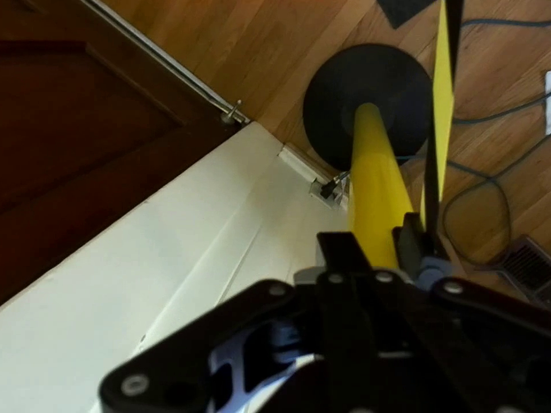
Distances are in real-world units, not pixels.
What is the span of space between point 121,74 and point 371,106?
63.7 centimetres

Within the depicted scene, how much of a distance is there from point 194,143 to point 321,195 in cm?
42.1

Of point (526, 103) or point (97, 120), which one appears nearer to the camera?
point (97, 120)

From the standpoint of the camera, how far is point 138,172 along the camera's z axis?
2.348 feet

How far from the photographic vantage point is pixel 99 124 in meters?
0.773

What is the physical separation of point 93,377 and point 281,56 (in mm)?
1016

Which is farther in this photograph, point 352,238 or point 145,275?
point 145,275

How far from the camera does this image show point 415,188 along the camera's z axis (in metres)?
1.261

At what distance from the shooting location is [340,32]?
1135mm

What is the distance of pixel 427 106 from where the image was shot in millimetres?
1149

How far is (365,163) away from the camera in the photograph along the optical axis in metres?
0.523

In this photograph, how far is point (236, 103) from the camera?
122.7 cm

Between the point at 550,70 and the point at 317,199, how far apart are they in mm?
665

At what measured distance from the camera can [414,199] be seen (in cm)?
127.6

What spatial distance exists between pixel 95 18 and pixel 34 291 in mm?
1017

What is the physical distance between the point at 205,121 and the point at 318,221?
15.50 inches

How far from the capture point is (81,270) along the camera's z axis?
437mm

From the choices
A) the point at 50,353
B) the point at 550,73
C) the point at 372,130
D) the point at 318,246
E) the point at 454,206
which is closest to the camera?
the point at 318,246

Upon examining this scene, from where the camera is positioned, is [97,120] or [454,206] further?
[454,206]

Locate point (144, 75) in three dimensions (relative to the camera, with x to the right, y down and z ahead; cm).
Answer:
(-33.7, -33.8, 107.5)

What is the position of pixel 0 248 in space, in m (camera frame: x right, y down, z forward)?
(-0.296, 0.045, 0.443)

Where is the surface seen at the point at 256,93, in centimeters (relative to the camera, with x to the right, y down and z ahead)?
(-5.7, -33.2, 123.8)

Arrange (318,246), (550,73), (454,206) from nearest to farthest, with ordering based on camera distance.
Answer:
1. (318,246)
2. (550,73)
3. (454,206)
